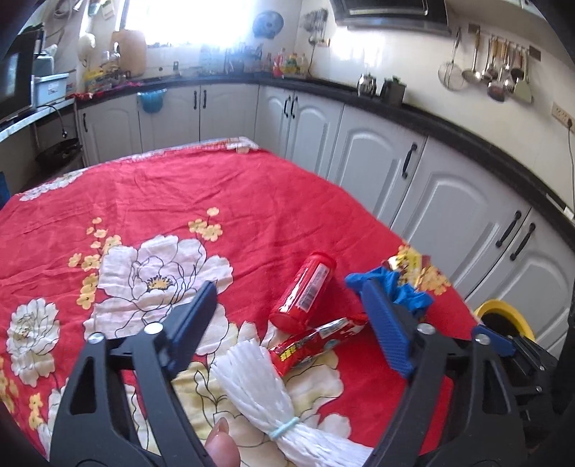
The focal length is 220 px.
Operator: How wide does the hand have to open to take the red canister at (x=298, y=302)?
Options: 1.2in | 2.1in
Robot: 1.2in
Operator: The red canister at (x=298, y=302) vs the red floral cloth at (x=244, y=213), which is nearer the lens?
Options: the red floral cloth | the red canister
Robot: the red canister
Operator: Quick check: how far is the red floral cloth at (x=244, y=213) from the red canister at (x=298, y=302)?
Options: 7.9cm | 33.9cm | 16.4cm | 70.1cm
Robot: 16.4cm
